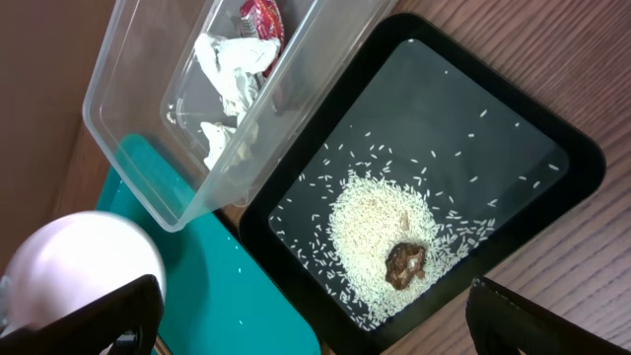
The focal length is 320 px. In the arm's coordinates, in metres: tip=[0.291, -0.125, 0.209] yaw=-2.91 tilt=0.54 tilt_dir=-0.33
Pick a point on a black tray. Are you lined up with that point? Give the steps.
Black tray: at (577, 154)
Spot straight below the gripper: (424, 184)
Error right in the picture ≈ 0.105 m
Error up in the picture ≈ 0.033 m
Picture right, in the arm's axes = (cos(yaw), sin(yaw)) = (cos(-2.91), sin(-2.91)) = (-0.973, -0.230)
Picture up, in the arm's axes = (-sin(yaw), cos(yaw)) = (0.230, -0.973)
Move = error right * picture right + error up * picture up = 0.105 * (-0.973, -0.230) + 0.033 * (0.230, -0.973) = (-0.095, -0.056) m
Target = tip + move = (0.291, -0.125) + (-0.095, -0.056) = (0.196, -0.181) m
Distance to move = sqrt((-0.095)^2 + (-0.056)^2) = 0.110 m
Lined up (within 0.02 m)? 0.110 >= 0.02, so no
